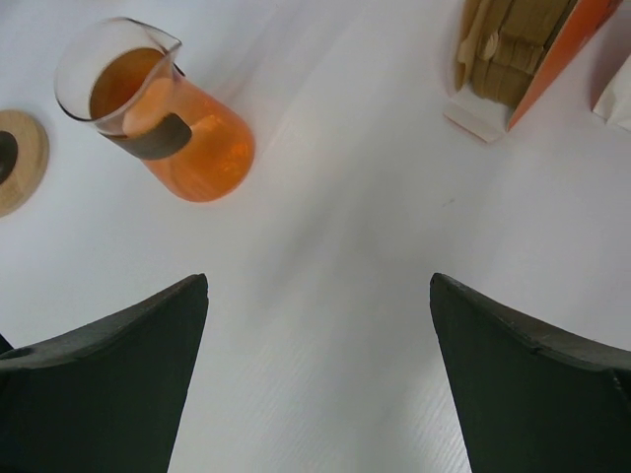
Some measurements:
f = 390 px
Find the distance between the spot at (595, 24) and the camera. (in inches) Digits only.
10.9

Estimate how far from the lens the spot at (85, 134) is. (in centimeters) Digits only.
39.7

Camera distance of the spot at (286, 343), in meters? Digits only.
0.297

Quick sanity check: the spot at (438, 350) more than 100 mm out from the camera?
yep

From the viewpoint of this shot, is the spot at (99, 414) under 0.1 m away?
yep

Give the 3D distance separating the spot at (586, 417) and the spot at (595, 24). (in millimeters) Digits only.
324

